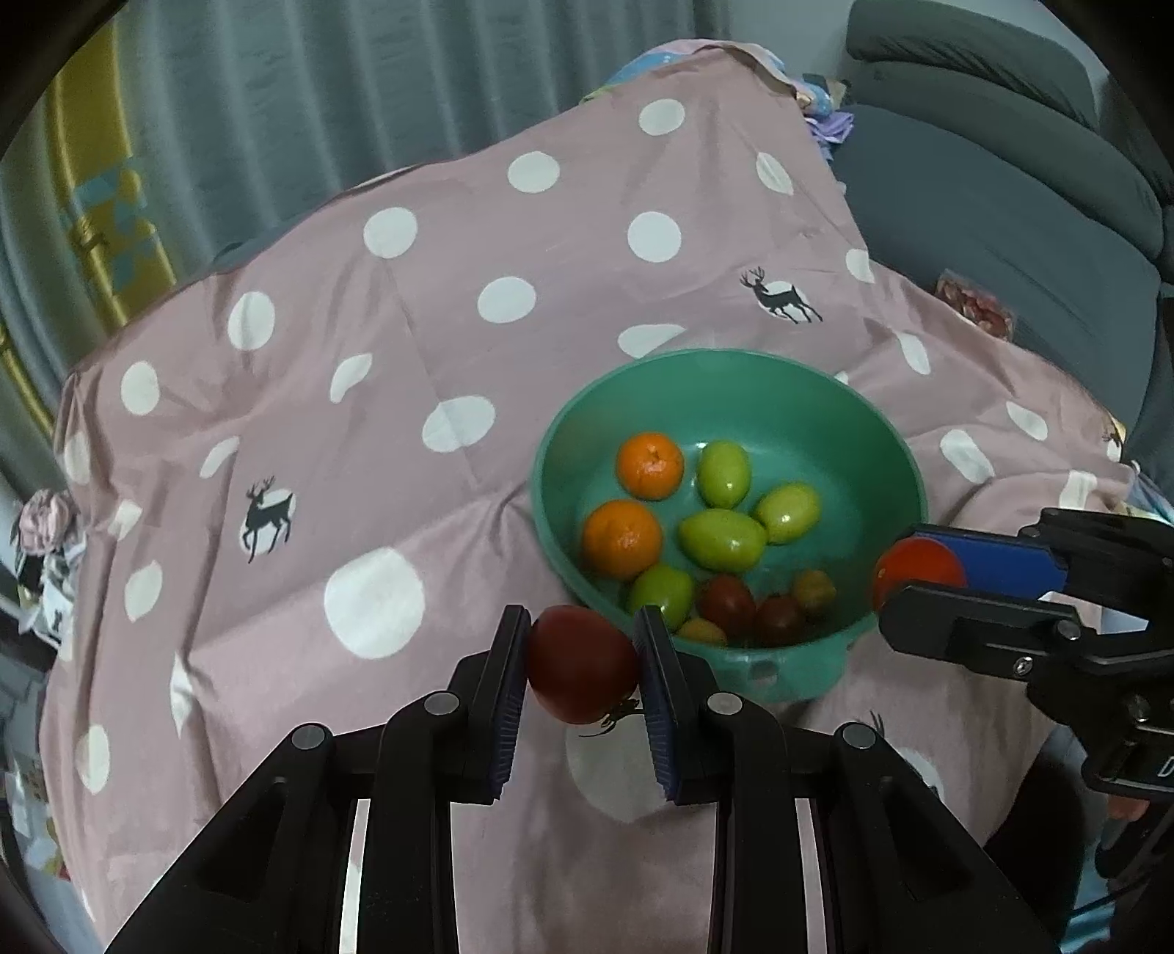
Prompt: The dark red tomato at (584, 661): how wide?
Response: The dark red tomato at (584, 661): about 3 cm.

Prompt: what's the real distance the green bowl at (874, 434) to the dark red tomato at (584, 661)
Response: roughly 22 cm

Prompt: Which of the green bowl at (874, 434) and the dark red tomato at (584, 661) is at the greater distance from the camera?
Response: The green bowl, it's more distant.

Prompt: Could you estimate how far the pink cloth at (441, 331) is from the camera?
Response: I'd estimate 46 cm.

